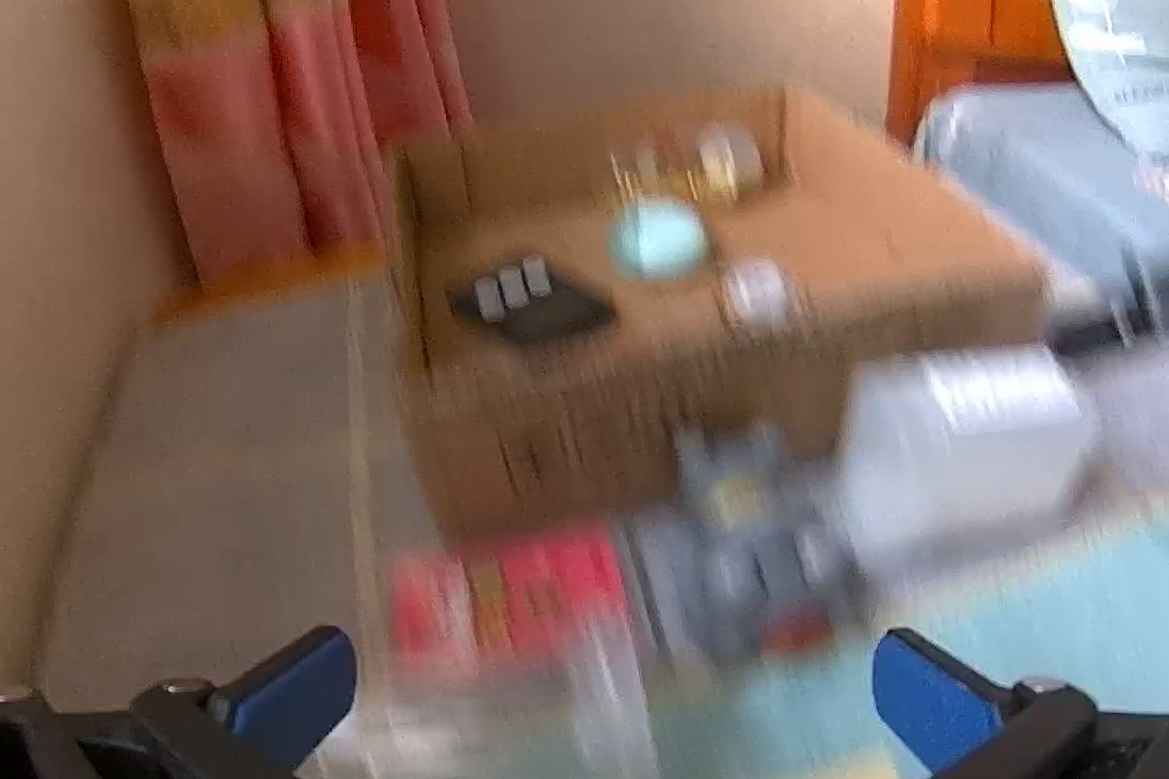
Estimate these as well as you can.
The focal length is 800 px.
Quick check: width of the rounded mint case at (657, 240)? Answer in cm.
Around 5.0 cm
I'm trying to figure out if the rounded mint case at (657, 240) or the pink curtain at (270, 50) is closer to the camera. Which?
The rounded mint case
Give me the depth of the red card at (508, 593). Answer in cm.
Around 26.3 cm
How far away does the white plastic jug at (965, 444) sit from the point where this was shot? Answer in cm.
Around 23.5 cm
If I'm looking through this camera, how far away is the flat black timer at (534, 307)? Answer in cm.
Around 35.4 cm
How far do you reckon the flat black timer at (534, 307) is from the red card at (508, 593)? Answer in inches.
Around 5.7 in
